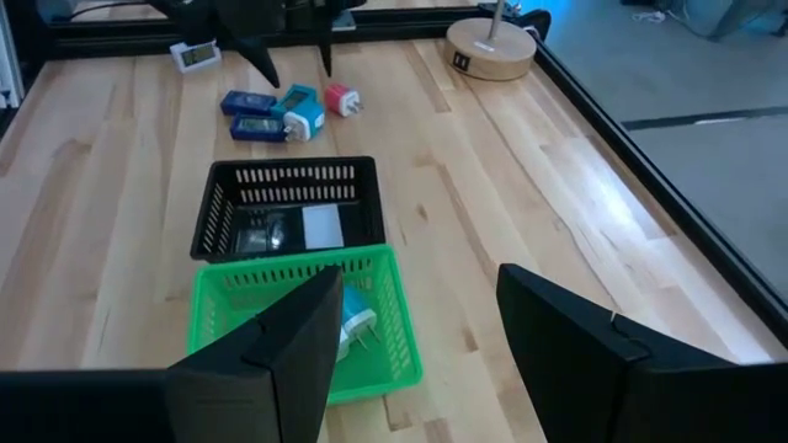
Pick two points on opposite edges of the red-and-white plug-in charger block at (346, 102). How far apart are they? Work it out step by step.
Physical size ≈ 4.8 cm
Opposite edges: (326, 92), (360, 109)
Size in the image = √((360 − 326)² + (109 − 92)²) = 38 px
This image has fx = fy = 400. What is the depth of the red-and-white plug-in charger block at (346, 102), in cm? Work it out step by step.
Distance from the camera = focal length × physical size / size in the image = 400 × 4.8 / 38 = 50.5 cm
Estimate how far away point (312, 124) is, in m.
0.477
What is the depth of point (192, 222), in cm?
40.0
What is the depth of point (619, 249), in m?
0.414
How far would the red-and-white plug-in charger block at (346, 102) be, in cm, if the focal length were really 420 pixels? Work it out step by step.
Distance from the camera = focal length × physical size / size in the image = 420 × 4.8 / 38 = 53.1 cm
